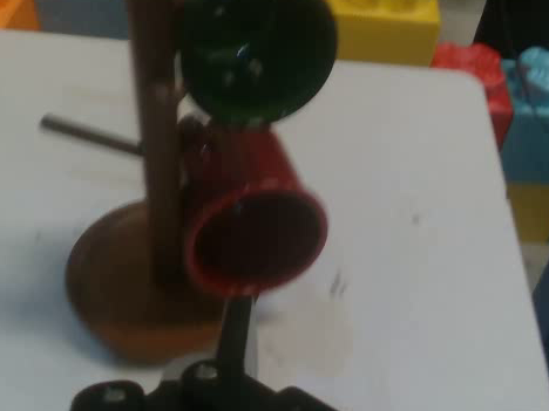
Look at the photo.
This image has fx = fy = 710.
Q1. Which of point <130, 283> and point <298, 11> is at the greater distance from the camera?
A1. point <130, 283>

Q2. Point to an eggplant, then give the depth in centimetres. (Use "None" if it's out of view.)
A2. None

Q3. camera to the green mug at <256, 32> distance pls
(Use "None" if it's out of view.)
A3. It's 38 cm away.

